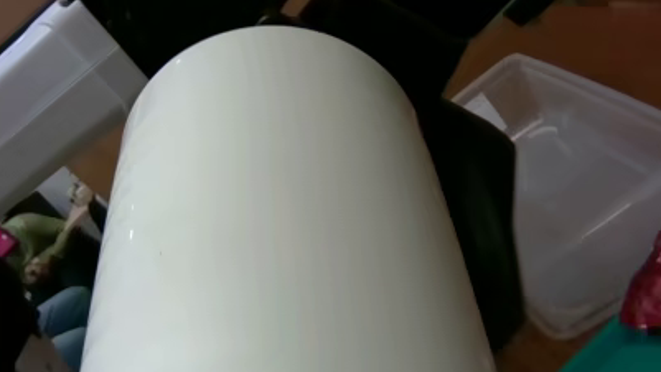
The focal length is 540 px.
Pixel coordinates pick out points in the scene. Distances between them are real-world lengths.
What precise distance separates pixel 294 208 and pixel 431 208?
1.09 inches

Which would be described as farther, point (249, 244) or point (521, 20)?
point (521, 20)

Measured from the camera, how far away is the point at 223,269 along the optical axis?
0.231 feet

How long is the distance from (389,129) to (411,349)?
0.044 m

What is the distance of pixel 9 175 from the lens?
0.240m

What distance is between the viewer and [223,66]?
0.101m

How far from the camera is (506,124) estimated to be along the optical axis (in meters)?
0.719

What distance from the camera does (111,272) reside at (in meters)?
0.081

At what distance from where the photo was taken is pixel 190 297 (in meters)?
0.068

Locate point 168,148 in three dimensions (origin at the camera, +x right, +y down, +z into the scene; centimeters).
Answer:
(-2.8, -0.6, 9.1)

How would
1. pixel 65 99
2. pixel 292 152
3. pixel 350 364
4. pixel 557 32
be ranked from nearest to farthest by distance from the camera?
pixel 350 364, pixel 292 152, pixel 65 99, pixel 557 32

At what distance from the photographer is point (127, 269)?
77 mm

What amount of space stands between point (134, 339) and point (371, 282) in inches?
1.28

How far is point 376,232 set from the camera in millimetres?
79

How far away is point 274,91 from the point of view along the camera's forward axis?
0.309 feet

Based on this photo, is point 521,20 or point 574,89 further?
point 574,89

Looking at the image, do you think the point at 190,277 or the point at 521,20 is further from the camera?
the point at 521,20

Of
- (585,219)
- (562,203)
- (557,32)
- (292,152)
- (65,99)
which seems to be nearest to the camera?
(292,152)

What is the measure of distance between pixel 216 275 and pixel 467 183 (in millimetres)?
108

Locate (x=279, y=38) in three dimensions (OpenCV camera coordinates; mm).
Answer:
(-10, -28, 105)

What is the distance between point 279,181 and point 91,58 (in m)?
0.179

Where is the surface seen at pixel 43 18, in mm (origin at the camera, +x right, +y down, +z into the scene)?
(-119, -70, 217)

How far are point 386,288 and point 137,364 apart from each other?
3.4cm
